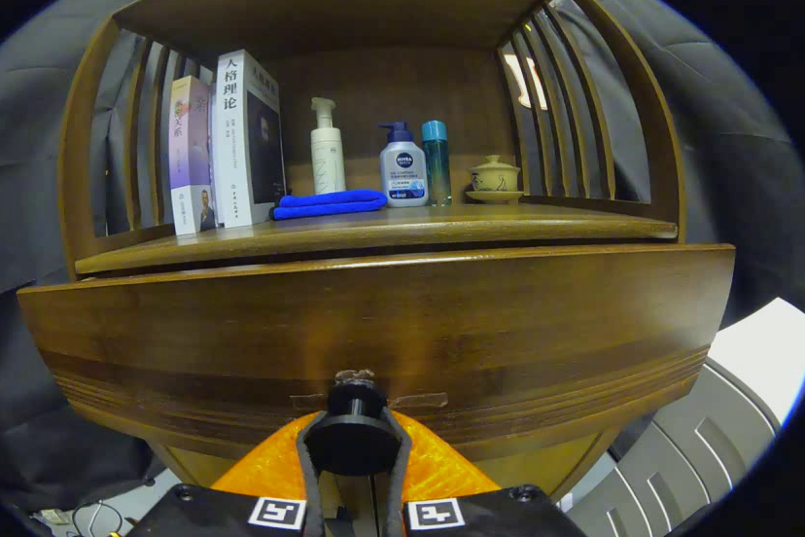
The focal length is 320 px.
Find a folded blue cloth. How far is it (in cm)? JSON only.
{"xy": [329, 204], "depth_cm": 35.6}
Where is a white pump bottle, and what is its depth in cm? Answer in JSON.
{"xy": [327, 148], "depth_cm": 38.9}
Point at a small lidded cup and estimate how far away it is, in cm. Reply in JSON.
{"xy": [495, 178], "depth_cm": 39.3}
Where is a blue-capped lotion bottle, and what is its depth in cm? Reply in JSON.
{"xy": [403, 168], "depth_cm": 38.9}
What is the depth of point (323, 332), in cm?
13.1
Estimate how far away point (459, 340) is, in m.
0.128
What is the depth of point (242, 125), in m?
0.290
